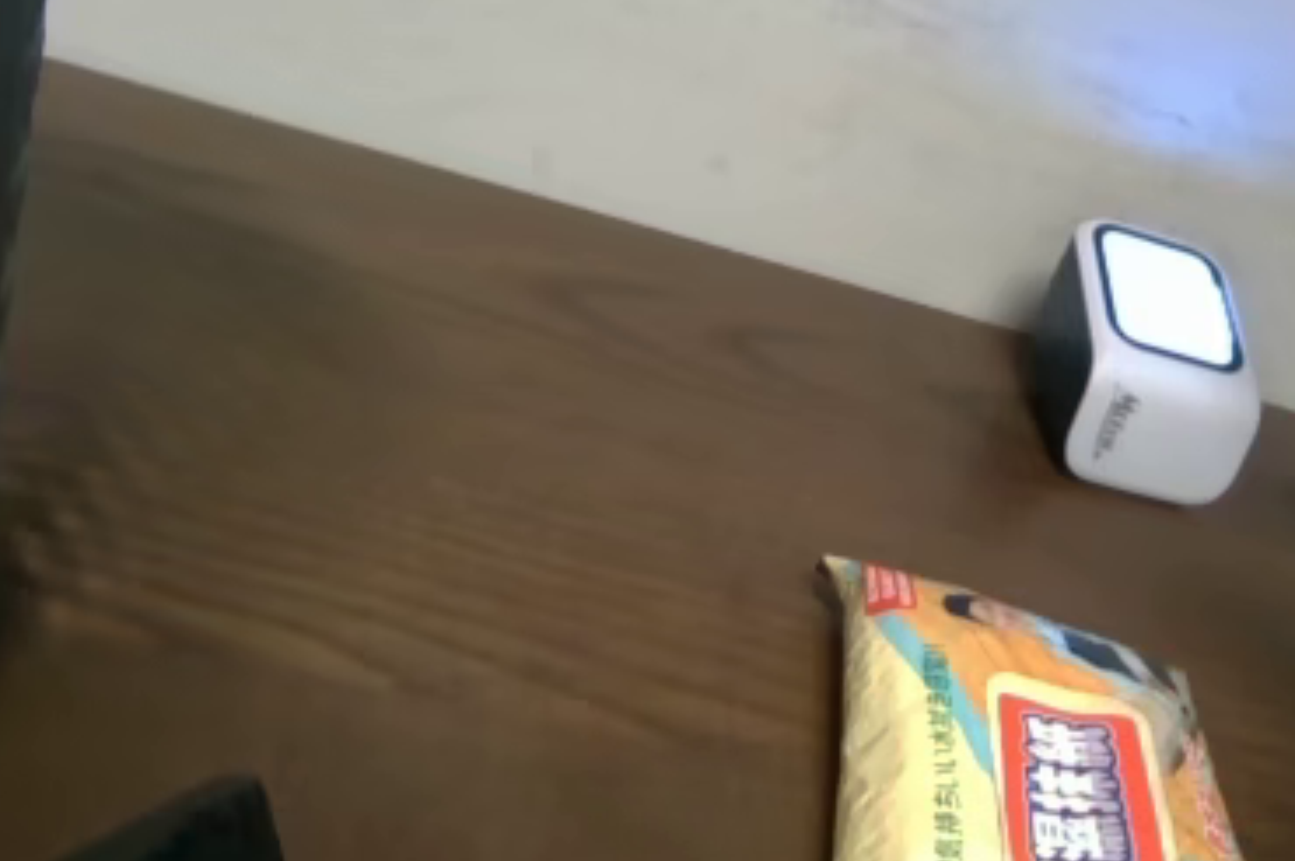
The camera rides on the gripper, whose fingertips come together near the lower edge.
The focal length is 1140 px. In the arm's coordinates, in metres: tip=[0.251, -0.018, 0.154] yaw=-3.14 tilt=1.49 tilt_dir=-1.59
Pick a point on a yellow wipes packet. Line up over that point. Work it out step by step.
Yellow wipes packet: pixel (1058, 824)
Where the gripper would land: below the image
Offset right in the image ≈ 0.107 m
Offset up in the image ≈ 0.131 m
Image right, in the arm's axes = (cos(yaw), sin(yaw)) = (cos(-3.14), sin(-3.14)) = (-1.000, -0.002)
Image up, in the arm's axes = (-sin(yaw), cos(yaw)) = (0.002, -1.000)
Move = offset right * image right + offset up * image up = 0.107 * (-1.000, -0.002) + 0.131 * (0.002, -1.000) = (-0.107, -0.131) m
Target = tip + move = (0.251, -0.018) + (-0.107, -0.131) = (0.144, -0.149) m
Length of the move = sqrt((-0.107)^2 + (-0.131)^2) = 0.169 m
Lined up to begin with (within 0.02 m)? 0.169 >= 0.02, so no
